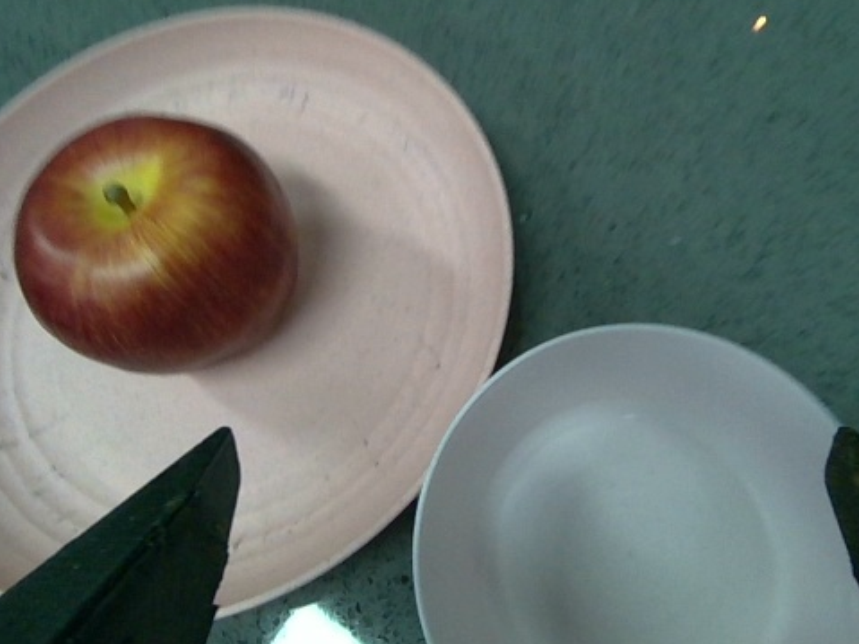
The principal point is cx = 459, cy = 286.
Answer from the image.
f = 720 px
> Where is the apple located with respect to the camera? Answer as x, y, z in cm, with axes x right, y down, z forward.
(-8.1, -0.9, 19.2)
